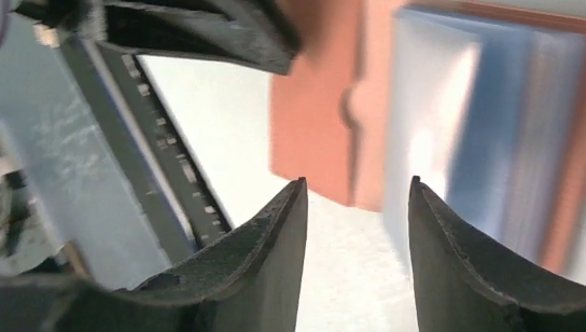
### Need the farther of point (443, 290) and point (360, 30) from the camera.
point (360, 30)

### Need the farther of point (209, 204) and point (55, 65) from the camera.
point (55, 65)

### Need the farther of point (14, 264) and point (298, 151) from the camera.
point (14, 264)

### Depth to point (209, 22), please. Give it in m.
0.202 m

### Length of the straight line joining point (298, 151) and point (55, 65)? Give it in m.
0.381 m

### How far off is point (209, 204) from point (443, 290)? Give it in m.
0.304 m

